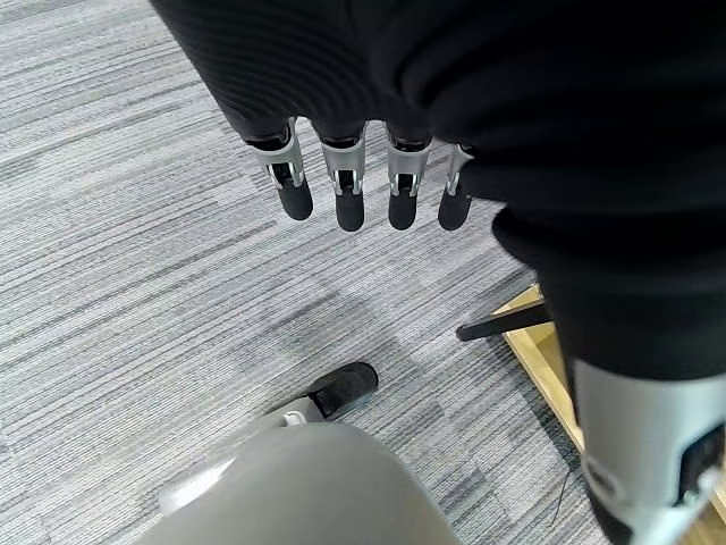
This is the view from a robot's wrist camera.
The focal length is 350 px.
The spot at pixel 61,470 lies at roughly 0.475 meters from the camera.
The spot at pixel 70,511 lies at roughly 0.467 meters from the camera.
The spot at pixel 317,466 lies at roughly 0.131 meters from the camera.
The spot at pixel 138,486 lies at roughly 0.487 meters from the camera.
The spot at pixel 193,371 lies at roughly 0.534 meters from the camera.
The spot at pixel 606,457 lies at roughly 0.073 meters from the camera.
